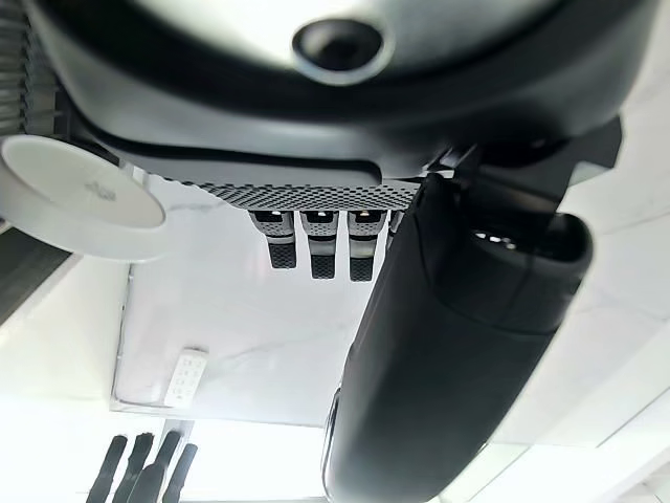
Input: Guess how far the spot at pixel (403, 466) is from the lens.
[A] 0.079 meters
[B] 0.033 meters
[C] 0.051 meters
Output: A
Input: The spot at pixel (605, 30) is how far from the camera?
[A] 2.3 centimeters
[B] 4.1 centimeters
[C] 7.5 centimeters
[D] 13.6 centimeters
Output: B
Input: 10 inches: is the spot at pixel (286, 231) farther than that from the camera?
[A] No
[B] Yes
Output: A
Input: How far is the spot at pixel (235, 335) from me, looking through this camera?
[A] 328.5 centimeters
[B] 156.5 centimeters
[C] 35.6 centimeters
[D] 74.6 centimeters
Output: D
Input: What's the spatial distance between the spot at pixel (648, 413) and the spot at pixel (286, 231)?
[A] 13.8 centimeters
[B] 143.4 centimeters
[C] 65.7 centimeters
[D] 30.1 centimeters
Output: B
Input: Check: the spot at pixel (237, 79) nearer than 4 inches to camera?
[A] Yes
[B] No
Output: A
